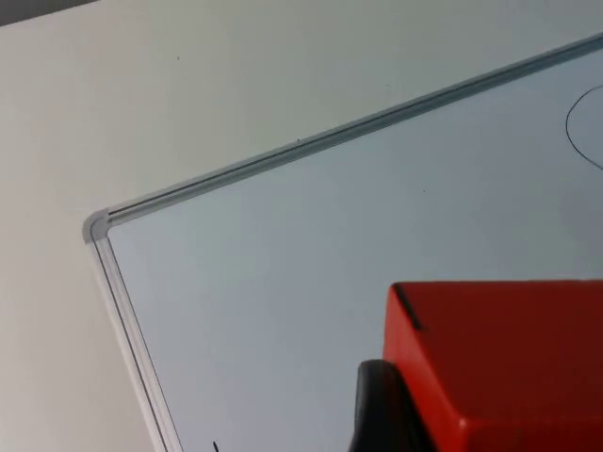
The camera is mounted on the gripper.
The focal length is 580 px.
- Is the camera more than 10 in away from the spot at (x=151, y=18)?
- yep
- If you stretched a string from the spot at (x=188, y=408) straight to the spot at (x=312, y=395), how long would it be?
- about 9 cm
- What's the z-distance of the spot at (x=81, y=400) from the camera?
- about 42 cm
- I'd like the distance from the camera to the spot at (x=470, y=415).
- about 8 cm
